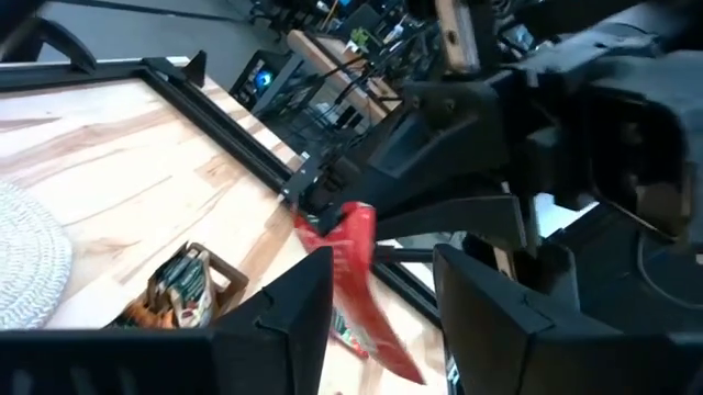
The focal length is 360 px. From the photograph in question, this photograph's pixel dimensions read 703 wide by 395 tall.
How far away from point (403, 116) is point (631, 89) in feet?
0.274

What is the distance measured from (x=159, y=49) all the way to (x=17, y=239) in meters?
2.471

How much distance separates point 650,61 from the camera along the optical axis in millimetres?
123

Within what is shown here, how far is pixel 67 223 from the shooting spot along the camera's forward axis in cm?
34.4

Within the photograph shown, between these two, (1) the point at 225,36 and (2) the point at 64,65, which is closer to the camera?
(2) the point at 64,65

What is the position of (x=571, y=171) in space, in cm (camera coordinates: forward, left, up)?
(13.7, -8.5, 1.1)

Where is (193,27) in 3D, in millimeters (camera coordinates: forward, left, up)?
(2938, 1331, 1443)

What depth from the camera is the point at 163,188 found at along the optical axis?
0.462 metres

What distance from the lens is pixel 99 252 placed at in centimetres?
34.5

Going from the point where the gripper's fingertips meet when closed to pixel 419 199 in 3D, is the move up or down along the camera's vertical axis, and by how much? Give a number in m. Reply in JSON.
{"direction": "up", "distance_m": 0.020}

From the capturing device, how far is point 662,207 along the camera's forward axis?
4.35 inches

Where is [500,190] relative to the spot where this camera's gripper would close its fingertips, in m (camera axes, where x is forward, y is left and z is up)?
(0.033, -0.049, 0.023)

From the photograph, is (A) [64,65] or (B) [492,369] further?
(A) [64,65]

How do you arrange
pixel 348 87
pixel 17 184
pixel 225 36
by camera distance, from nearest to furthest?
pixel 17 184 < pixel 348 87 < pixel 225 36

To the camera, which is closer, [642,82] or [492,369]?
[492,369]

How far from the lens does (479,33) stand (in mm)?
137

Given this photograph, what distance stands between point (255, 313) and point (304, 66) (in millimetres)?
1861

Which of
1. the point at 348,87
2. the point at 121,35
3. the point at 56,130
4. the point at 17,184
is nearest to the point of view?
the point at 17,184

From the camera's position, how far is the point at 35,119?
1.308 feet

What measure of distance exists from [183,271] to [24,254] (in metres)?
0.127

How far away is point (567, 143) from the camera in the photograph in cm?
13.3

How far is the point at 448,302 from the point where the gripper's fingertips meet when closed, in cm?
2.4

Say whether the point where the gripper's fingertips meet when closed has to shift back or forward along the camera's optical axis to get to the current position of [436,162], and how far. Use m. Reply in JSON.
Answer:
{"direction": "forward", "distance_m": 0.027}

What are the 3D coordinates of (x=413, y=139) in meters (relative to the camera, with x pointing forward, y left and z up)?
(0.154, -0.026, 0.026)

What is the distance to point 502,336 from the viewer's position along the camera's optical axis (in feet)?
0.218

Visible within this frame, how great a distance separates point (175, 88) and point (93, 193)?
0.959ft

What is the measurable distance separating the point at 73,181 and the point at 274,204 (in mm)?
287
